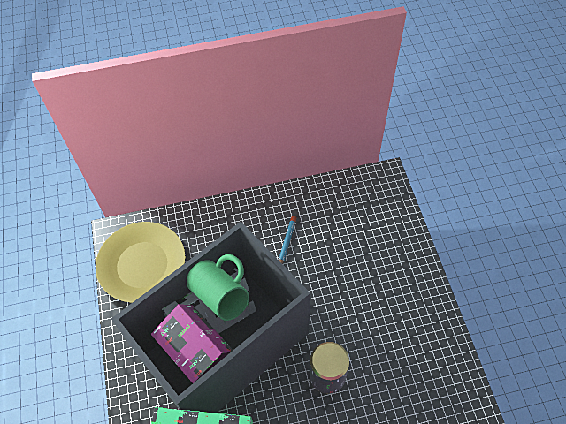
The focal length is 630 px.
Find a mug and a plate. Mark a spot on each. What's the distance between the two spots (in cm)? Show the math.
Mug: at (217, 285), depth ≈ 112.9 cm
Plate: at (138, 259), depth ≈ 142.8 cm
Gap across the image ≈ 21.2 cm
Depth gap = 142.8 - 112.9 = 29.9 cm
Distance = √(gap across the image² + depth gap²) = √(21.2² + 29.9²) = 36.7 cm
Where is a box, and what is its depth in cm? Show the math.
Pixel: (191, 341)
Edges: (168, 315), (213, 367)
Size in pixels = √((213 - 168)² + (367 - 315)²) = 69 px
Physical size ≈ 12.4 cm
Depth = focal length × physical size / size in pixels = 630 × 12.4 / 69 = 113.2 cm
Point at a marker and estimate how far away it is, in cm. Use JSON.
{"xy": [287, 238], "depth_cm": 143.6}
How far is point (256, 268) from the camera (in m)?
1.306
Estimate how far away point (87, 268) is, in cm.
218.9
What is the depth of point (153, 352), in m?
1.319
